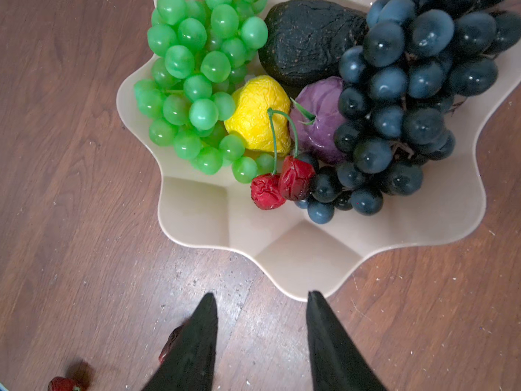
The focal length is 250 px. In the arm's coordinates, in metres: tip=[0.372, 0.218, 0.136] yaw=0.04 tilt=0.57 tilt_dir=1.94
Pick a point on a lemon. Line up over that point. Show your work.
Lemon: pixel (260, 95)
Going straight down, the gripper lands at: (282, 254)
Gap right in the image ≈ -0.015 m
Gap up in the image ≈ 0.102 m
Image right, in the arm's axes = (cos(yaw), sin(yaw)) = (cos(0.04), sin(0.04)) = (0.999, 0.040)
Image up, in the arm's axes = (-sin(yaw), cos(yaw)) = (-0.040, 0.999)
Move = gap right × image right + gap up × image up = -0.015 × (0.999, 0.040) + 0.102 × (-0.040, 0.999) = (-0.019, 0.101) m
New position = tip + move = (0.372, 0.218) + (-0.019, 0.101) = (0.353, 0.319) m
Length of the move = √((-0.019)² + 0.101²) = 0.103 m
Lined up before moving (within 0.02 m)? 0.103 ≥ 0.02, so no
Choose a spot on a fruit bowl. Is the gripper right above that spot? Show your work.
Fruit bowl: pixel (307, 255)
Going straight down, the gripper lands at: (282, 254)
Gap right in the image ≈ 0.016 m
Gap up in the image ≈ -0.001 m
Image right, in the arm's axes = (cos(yaw), sin(yaw)) = (cos(0.04), sin(0.04)) = (0.999, 0.040)
Image up, in the arm's axes = (-sin(yaw), cos(yaw)) = (-0.040, 0.999)
Move = gap right × image right + gap up × image up = 0.016 × (0.999, 0.040) + (-0.001) × (-0.040, 0.999) = (0.016, 0.000) m
New position = tip + move = (0.372, 0.218) + (0.016, 0.000) = (0.388, 0.218) m
Length of the move = √(0.016² + 0.000²) = 0.016 m
Lined up (within 0.02 m)? 0.016 < 0.02, so yes
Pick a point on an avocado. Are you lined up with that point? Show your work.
Avocado: pixel (314, 29)
Going straight down, the gripper lands at: (282, 254)
Gap right in the image ≈ 0.023 m
Gap up in the image ≈ 0.139 m
Image right, in the arm's axes = (cos(yaw), sin(yaw)) = (cos(0.04), sin(0.04)) = (0.999, 0.040)
Image up, in the arm's axes = (-sin(yaw), cos(yaw)) = (-0.040, 0.999)
Move = gap right × image right + gap up × image up = 0.023 × (0.999, 0.040) + 0.139 × (-0.040, 0.999) = (0.017, 0.140) m
New position = tip + move = (0.372, 0.218) + (0.017, 0.140) = (0.389, 0.358) m
Length of the move = √(0.017² + 0.140²) = 0.141 m
Lined up (within 0.02 m)? 0.141 ≥ 0.02, so no
